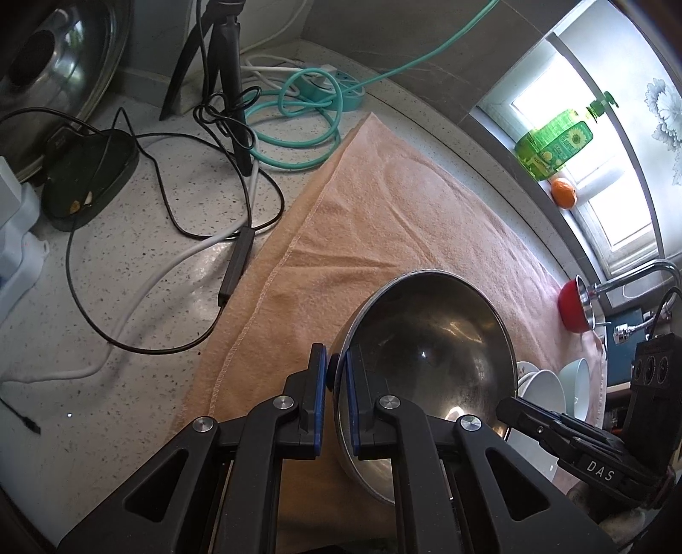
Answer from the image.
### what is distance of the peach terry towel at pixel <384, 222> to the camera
I'd say 24.1 cm.

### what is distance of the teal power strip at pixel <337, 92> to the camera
I'd say 26.9 cm.

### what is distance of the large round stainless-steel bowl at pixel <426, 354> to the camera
I'd say 17.2 cm.

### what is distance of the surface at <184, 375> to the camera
I'd say 16.7 cm.

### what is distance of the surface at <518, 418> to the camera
I'd say 12.9 cm.

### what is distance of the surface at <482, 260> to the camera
I'd say 28.6 cm.

